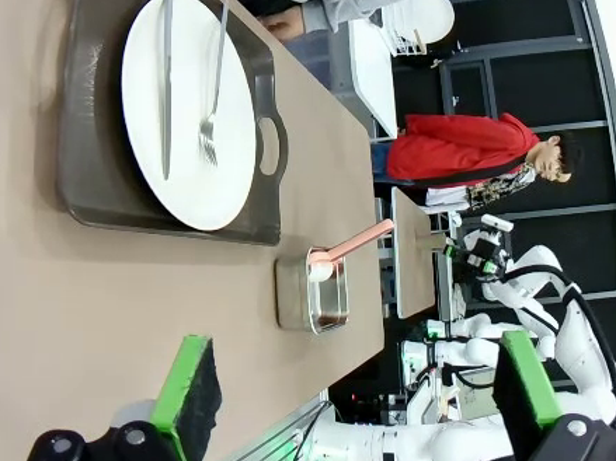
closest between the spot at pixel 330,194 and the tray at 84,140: the tray at 84,140
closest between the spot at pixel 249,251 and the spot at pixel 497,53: the spot at pixel 249,251
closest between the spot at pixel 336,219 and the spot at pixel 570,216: the spot at pixel 336,219
